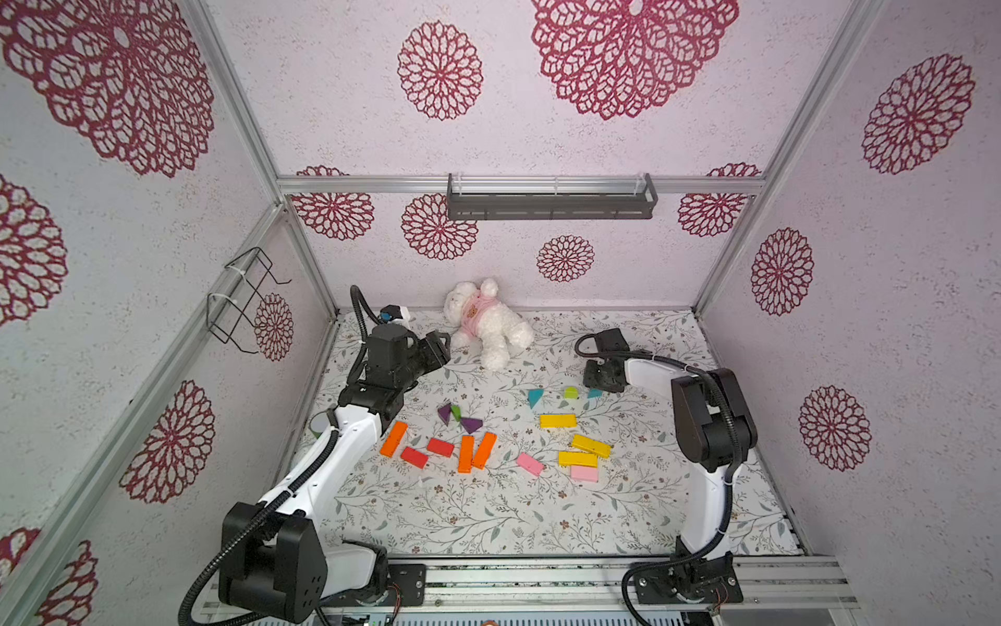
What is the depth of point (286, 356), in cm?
102.6
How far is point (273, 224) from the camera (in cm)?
91.2
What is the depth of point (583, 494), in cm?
87.2
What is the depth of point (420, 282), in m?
1.202
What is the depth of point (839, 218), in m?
0.769
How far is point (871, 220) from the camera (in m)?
0.712
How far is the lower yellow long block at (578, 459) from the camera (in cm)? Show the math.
Opposite edges: (558, 457), (597, 461)
True size ≈ 9.3 cm
Apparent size = √((597 − 558)² + (461 − 457)²) = 39 px
Focal length ≈ 390 px
Depth = focal length × true size ÷ apparent size = 390 × 9.3 ÷ 39 = 93.0 cm
